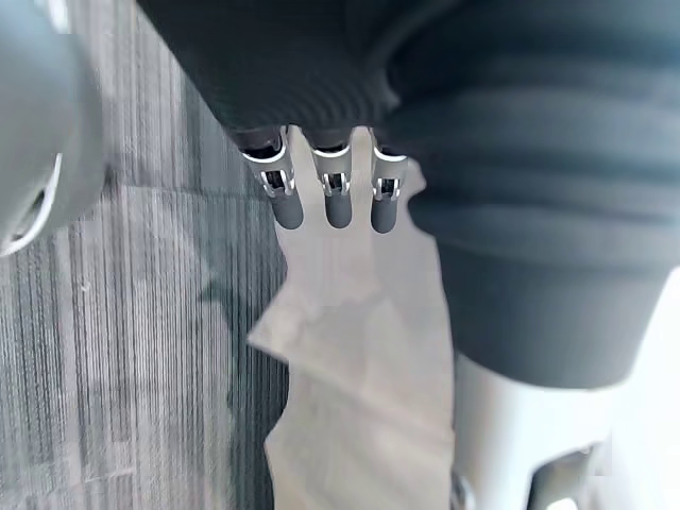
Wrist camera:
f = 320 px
Question: i need the depth for the surface at column 38, row 356
(Unit: mm)
Answer: 446

Question: In this picture, how far from the camera is the surface at column 74, row 258? (Unit: mm)
Answer: 458

Question: I'd like the distance from the camera to the surface at column 142, row 78. (Unit: mm)
Answer: 476

